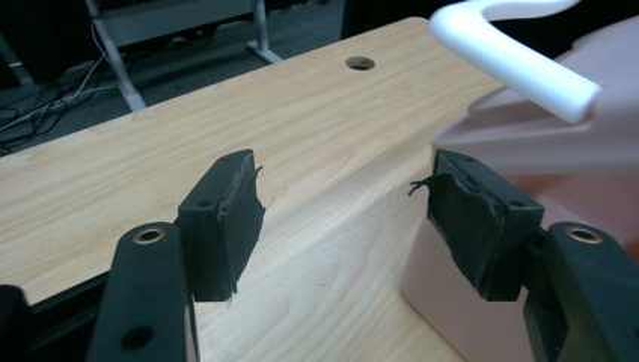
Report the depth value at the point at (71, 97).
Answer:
154.1 centimeters
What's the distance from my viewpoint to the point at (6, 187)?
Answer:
34.7 centimeters
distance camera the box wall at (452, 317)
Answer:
23.3 centimeters
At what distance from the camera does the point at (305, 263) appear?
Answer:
29.4 centimeters
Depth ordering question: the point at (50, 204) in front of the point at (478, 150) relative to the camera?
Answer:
no
